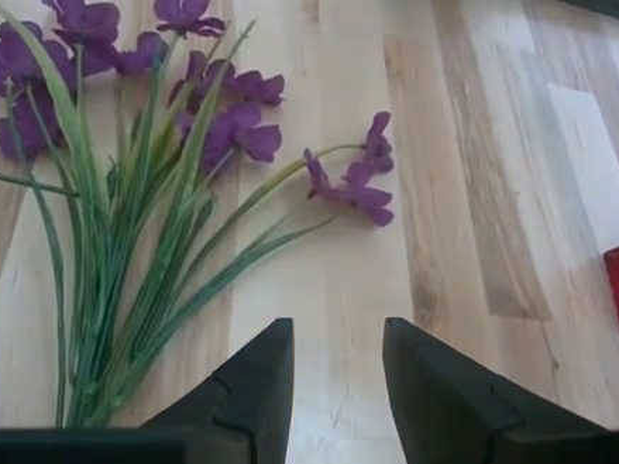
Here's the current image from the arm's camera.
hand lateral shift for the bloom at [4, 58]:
Left: 13.6 cm
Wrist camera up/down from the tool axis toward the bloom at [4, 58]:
Up
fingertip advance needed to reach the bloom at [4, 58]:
11.5 cm
